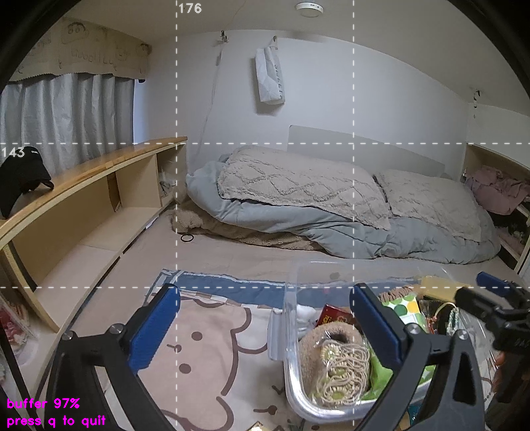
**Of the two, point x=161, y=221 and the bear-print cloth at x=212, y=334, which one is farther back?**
point x=161, y=221

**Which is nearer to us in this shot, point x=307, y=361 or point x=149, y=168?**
point x=307, y=361

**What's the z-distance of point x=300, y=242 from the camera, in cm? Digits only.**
72.7

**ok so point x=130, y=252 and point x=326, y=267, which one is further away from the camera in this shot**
point x=130, y=252

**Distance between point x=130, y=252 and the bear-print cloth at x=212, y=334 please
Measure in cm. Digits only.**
42.0

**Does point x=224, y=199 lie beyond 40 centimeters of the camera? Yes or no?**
Yes

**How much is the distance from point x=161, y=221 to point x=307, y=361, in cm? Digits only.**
76.7

